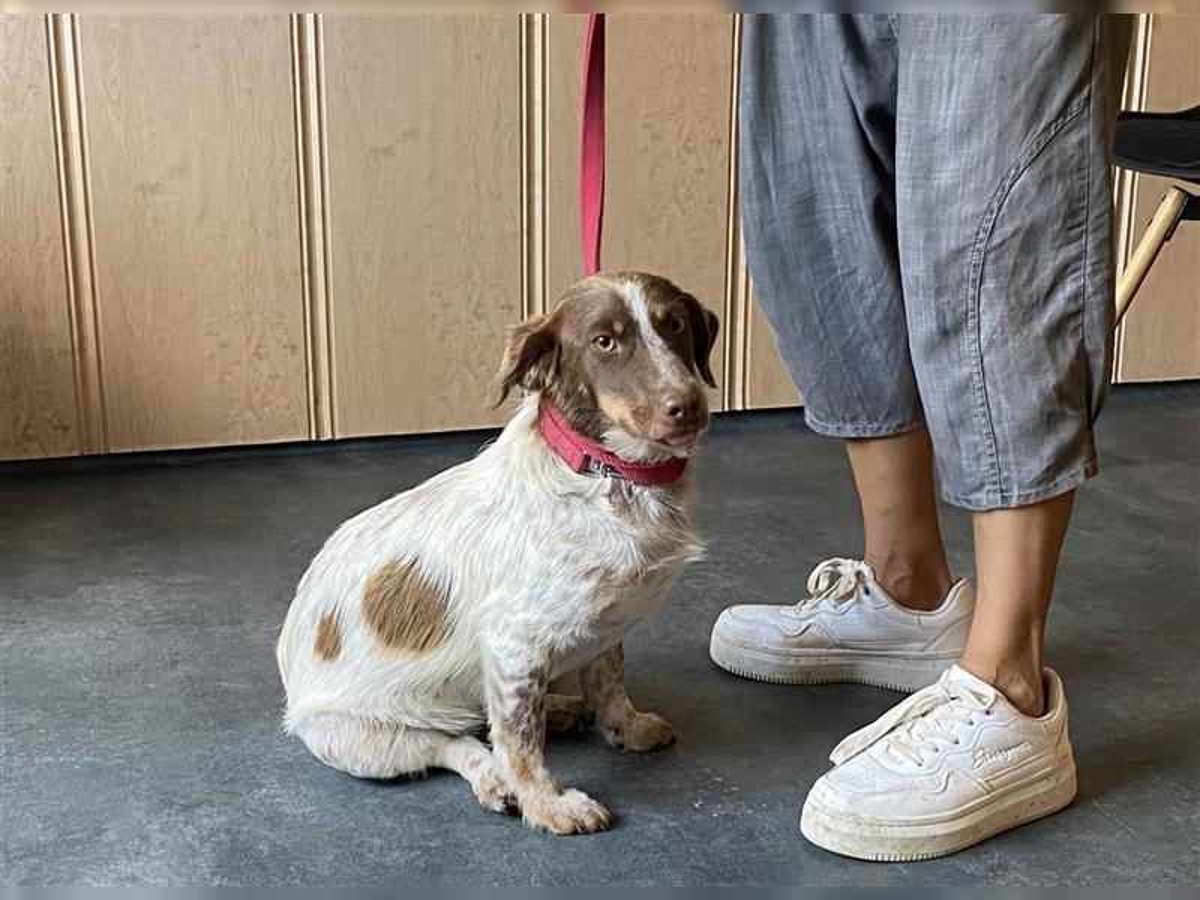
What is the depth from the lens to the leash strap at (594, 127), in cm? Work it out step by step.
Edges: (592, 14), (592, 274)
Physical span parallel to the image plane ≈ 30.0 cm
Span in the image = 274 − 14 = 260 px
Focal length ≈ 1400 px
Distance = focal length × physical span / span in the image = 1400 × 30.0 / 260 = 161.5 cm
